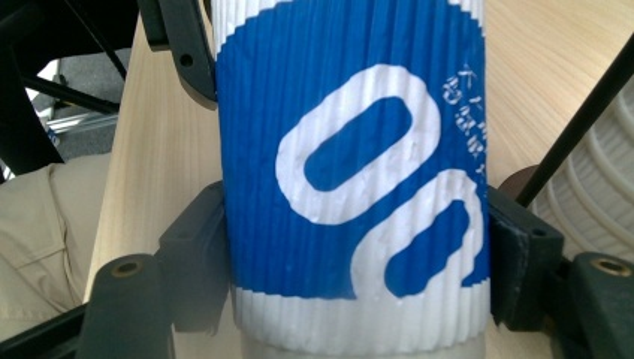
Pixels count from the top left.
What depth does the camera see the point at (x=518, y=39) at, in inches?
Around 11.5 inches
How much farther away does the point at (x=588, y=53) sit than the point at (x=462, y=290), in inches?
Around 8.4 inches
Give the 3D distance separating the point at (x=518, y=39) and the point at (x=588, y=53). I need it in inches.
Around 2.2 inches
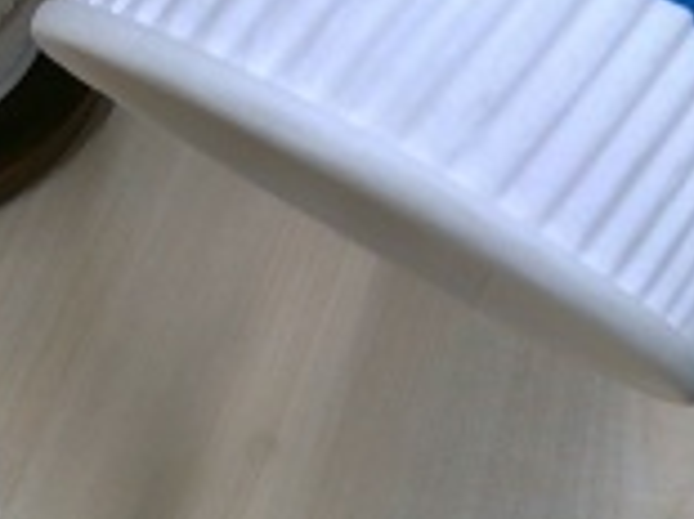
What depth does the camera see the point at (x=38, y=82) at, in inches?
Around 7.5 inches
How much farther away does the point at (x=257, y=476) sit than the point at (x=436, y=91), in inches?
Around 4.2 inches
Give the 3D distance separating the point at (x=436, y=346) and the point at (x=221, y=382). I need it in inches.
Around 1.8 inches
